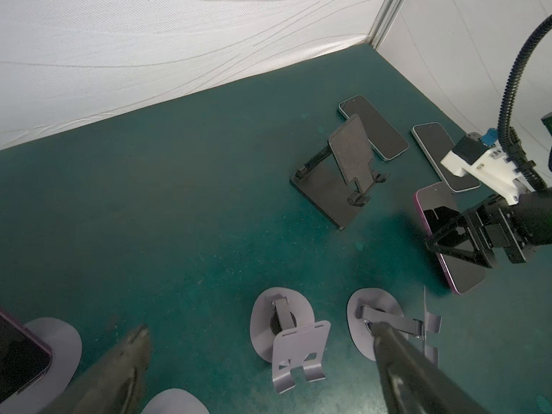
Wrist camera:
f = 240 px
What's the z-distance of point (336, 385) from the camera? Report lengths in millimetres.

Point (336, 385) sits about 300 mm away.

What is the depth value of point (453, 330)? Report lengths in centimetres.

Somewhere near 35.7 cm.

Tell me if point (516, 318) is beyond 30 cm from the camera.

yes

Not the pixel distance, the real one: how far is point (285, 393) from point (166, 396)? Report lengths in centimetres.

13.0 cm

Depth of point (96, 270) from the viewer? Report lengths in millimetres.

Roughly 300 mm from the viewpoint.

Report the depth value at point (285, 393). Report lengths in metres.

0.286 m or so.

